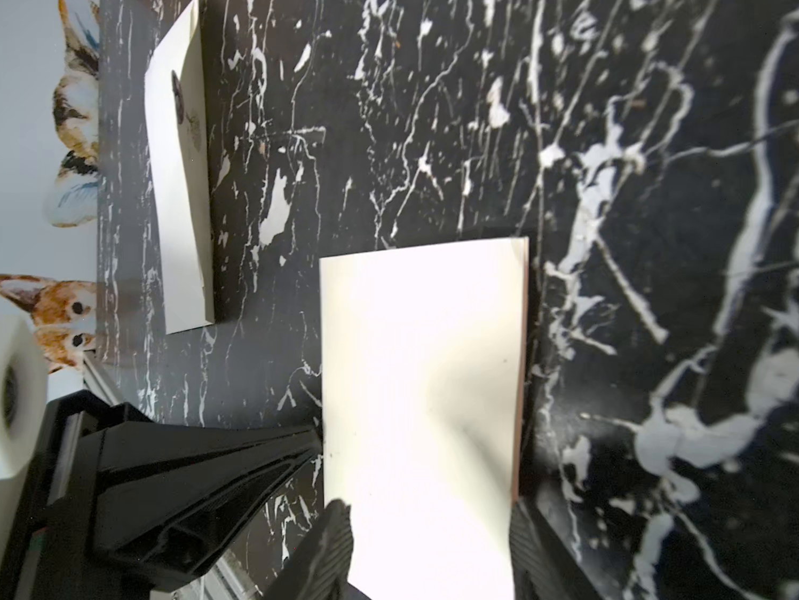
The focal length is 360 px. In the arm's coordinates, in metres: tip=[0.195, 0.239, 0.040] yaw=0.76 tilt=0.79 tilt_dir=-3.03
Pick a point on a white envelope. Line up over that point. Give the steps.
White envelope: at (174, 78)
Spot straight below the gripper: (488, 476)
Offset right in the picture ≈ -0.181 m
Offset up in the picture ≈ 0.168 m
Picture right, in the arm's axes = (cos(yaw), sin(yaw)) = (cos(0.76), sin(0.76)) = (0.725, 0.689)
Picture up, in the arm's axes = (-sin(yaw), cos(yaw)) = (-0.689, 0.725)
Move = offset right × picture right + offset up × picture up = -0.181 × (0.725, 0.689) + 0.168 × (-0.689, 0.725) = (-0.247, -0.003) m
Target = tip + move = (0.195, 0.239) + (-0.247, -0.003) = (-0.052, 0.236) m
Distance to move = √((-0.247)² + (-0.003)²) = 0.247 m
Lined up before the move (within 0.02 m)? 0.247 ≥ 0.02, so no
